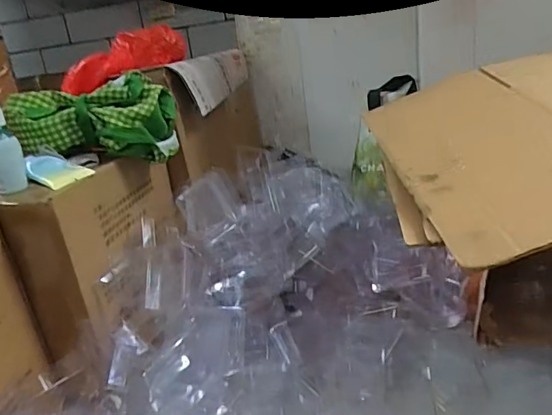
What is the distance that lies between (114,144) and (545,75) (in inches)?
22.00

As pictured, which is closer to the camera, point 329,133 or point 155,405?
point 155,405

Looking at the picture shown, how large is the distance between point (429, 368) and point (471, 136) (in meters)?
0.281

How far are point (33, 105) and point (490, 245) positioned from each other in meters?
0.592

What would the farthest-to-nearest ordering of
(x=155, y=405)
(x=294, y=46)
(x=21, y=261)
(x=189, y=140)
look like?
1. (x=294, y=46)
2. (x=189, y=140)
3. (x=21, y=261)
4. (x=155, y=405)

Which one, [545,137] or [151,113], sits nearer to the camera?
[545,137]

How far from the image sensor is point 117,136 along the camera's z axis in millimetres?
625

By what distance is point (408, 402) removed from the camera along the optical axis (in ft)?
1.762

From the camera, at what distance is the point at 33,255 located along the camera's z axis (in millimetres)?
543

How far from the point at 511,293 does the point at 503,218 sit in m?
0.290

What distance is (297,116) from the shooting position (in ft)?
3.480

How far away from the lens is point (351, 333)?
632mm

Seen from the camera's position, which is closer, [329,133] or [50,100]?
[50,100]

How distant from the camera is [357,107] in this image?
3.297 ft

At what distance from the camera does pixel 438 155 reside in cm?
54.0

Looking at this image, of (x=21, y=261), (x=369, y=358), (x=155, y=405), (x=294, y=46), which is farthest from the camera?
(x=294, y=46)

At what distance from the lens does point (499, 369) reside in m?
0.563

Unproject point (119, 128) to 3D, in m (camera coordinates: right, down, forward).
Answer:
(-0.205, -0.103, 0.623)

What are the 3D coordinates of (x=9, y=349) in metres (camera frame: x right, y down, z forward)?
(-0.292, 0.156, 0.523)

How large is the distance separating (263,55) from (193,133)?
35.0 centimetres

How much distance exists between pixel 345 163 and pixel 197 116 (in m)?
0.391

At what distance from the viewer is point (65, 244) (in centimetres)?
53.1

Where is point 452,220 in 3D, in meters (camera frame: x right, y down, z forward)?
(0.167, 0.013, 0.453)
